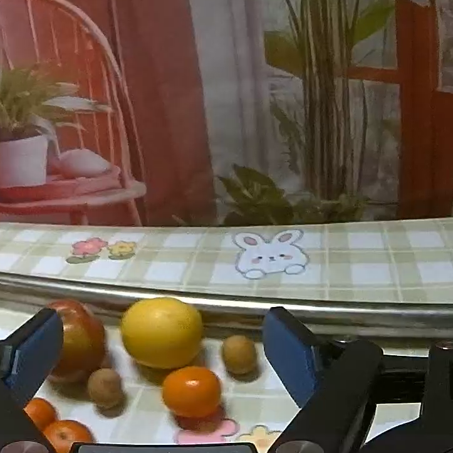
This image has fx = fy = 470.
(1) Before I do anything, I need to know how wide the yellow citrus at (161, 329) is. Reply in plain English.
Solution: My estimate is 0.058 meters.
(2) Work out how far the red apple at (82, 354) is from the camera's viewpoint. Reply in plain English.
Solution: It's roughly 0.314 meters from the lens.
